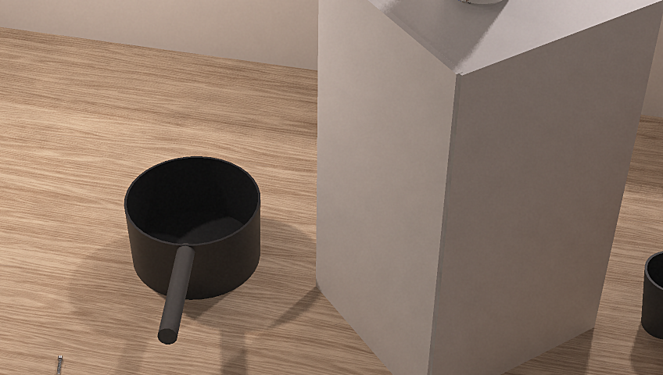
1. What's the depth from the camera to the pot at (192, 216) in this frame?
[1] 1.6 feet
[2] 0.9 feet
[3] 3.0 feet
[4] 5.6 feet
4
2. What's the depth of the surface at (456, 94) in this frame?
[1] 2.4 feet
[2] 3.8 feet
2
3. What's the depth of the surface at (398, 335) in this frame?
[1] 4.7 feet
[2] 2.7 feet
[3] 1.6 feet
1
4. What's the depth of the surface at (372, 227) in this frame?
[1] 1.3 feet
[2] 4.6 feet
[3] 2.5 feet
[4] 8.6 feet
2
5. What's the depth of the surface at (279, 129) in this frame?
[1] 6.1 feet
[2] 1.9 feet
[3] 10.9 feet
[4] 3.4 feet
1
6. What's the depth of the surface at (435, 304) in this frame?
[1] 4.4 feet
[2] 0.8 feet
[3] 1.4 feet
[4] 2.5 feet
1
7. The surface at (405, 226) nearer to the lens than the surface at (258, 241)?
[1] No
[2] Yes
2
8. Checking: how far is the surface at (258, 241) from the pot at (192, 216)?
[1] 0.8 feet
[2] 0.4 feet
2
